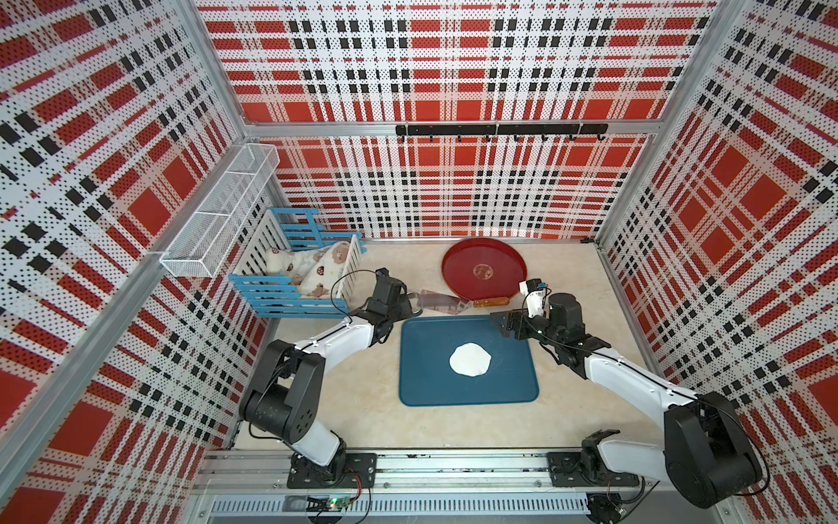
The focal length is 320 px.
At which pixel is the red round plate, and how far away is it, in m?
(473, 269), 1.144 m
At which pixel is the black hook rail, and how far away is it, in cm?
(571, 130), 90.5 cm
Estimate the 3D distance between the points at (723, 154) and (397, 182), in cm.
88.2
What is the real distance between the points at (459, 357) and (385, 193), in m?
0.618
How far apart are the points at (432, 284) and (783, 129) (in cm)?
90.2
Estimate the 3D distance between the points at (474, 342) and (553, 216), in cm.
59.3
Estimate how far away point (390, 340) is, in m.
0.974
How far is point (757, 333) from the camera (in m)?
0.670
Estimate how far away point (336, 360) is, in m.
0.553
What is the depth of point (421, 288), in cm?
110.3
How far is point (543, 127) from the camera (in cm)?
88.4
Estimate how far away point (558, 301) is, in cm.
68.2
